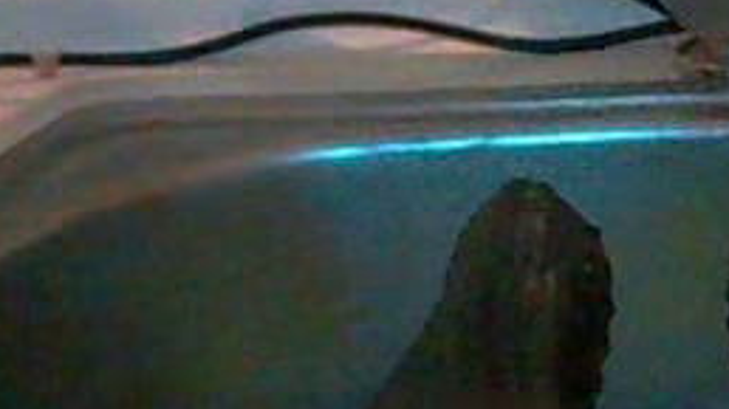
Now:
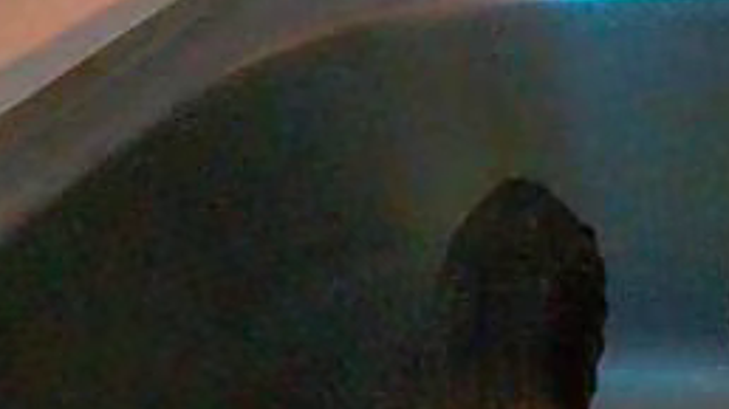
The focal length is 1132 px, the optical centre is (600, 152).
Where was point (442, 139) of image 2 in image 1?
[245, 292]
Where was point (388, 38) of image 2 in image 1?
[188, 200]
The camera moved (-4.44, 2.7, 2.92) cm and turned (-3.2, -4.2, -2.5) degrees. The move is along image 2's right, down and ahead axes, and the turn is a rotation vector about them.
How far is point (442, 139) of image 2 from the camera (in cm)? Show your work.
Same point in image 1: (245, 292)
Lens distortion: small
With the camera's turn undone = (245, 292) rotated by (3.2, 4.2, 2.5) degrees = (332, 213)
Parallax in x = 332 - 442 = -110 px
Pixels from centre = 332 - 600 = -268 px
Depth = (focal length * move right - pixels from centre * move ahead) / parallax = (1132 * (-4.44) - (-268) * 2.92) / (-110) = (-5026.08 - (-782.56)) / (-110) = -4243.52 / (-110) = 38.6 cm
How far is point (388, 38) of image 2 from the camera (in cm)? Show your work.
Same point in image 1: (188, 200)
Lens distortion: small
With the camera's turn undone = (188, 200) rotated by (3.2, 4.2, 2.5) degrees = (280, 121)
Parallax in x = 280 - 388 = -108 px
Pixels from centre = 280 - 600 = -320 px
Depth = (focal length * move right - pixels from centre * move ahead) / parallax = (1132 * (-4.44) - (-320) * 2.92) / (-108) = (-5026.08 - (-934.4)) / (-108) = -4091.68 / (-108) = 37.9 cm
